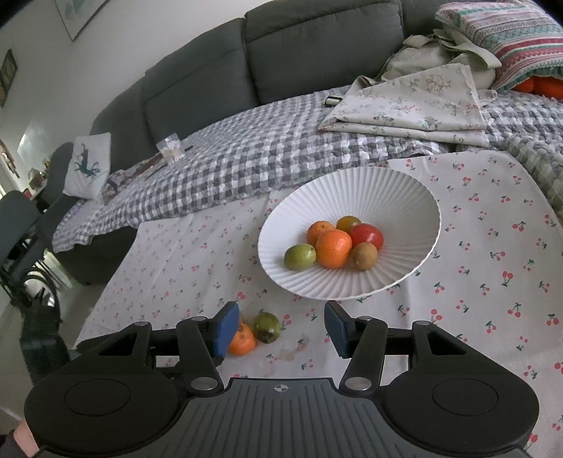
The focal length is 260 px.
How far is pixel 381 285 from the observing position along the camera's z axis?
0.714ft

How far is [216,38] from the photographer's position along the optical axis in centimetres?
81.2

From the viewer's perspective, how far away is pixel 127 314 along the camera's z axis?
399 mm

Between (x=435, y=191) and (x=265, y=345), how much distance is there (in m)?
0.291

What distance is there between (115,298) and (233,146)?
0.424 meters

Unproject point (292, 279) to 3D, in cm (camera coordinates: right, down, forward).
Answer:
(1.1, 3.7, 26.9)

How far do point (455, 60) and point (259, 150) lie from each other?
0.473 meters

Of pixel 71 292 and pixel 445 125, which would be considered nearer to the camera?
pixel 445 125

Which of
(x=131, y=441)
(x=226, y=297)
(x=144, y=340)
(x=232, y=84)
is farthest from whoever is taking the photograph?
(x=232, y=84)

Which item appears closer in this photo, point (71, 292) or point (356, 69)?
point (356, 69)

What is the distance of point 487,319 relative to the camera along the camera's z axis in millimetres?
176

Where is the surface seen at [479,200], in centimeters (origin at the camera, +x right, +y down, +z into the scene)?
(24.7, -5.4, 26.0)

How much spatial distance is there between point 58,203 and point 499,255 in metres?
1.871

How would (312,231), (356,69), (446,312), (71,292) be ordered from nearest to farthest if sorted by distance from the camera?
(446,312), (312,231), (356,69), (71,292)

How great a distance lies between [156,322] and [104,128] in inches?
53.87

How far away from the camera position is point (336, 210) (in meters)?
0.350

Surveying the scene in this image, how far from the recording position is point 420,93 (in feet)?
1.389

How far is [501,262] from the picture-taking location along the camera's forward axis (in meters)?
0.200

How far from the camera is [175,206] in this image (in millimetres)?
569

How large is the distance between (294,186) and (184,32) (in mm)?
1183

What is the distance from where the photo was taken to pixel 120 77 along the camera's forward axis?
3.608ft

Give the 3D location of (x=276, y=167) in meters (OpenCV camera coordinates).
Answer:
(-0.012, -0.140, 0.469)

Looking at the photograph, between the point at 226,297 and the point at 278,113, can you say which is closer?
the point at 226,297
